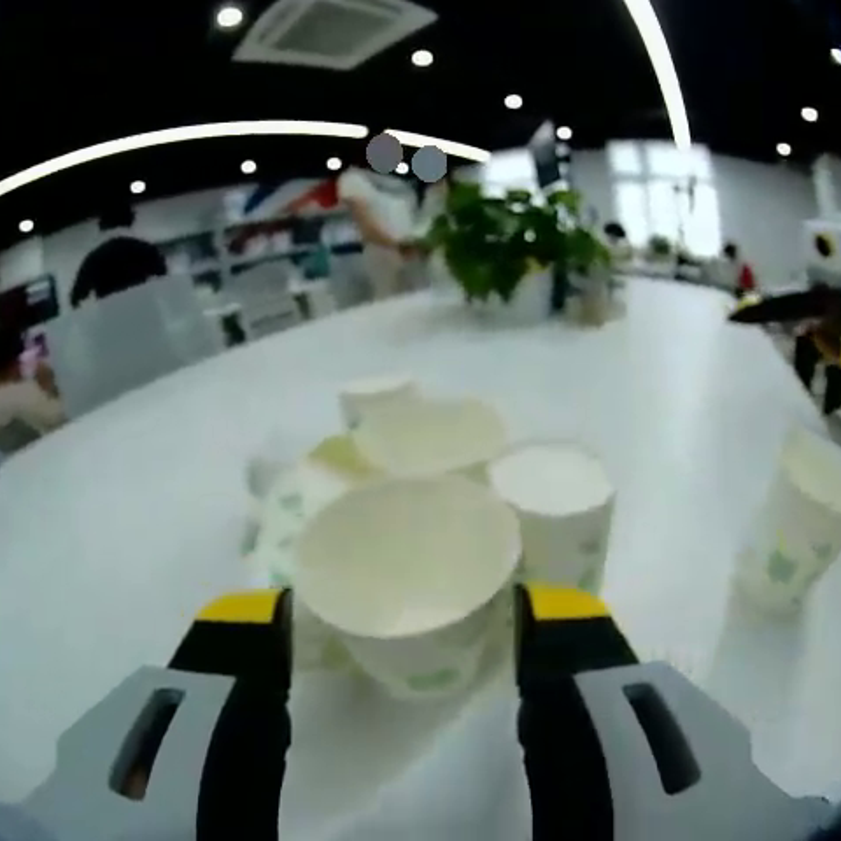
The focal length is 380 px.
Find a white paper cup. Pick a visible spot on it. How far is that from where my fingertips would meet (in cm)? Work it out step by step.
Where the fingertips would meet: pixel (381, 574), depth ≈ 12.4 cm
White paper cup: pixel (412, 438), depth ≈ 18.0 cm
Forward = object depth - fingertip depth = 18.0 - 12.4 = 5.6 cm
Right of the fingertips ≈ 1.4 cm
Down from the fingertips ≈ -4.6 cm
Total distance = √(forward² + right² + down²) = √(5.6² + 1.4² + (-4.6)²) = 7.4 cm
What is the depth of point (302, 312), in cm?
266.4
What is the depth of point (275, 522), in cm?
16.3
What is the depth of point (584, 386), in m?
0.395
